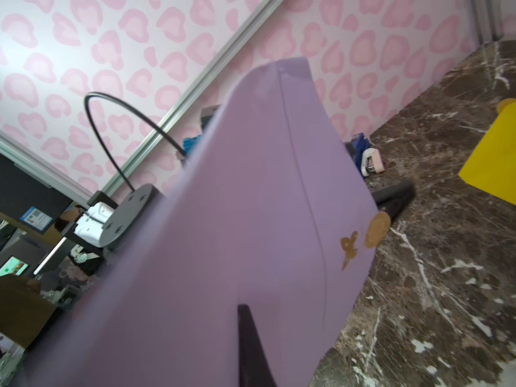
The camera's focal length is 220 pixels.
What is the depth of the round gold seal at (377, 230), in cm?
14.7
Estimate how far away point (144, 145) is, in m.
0.571
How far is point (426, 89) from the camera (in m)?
0.578
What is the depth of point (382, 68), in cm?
54.9
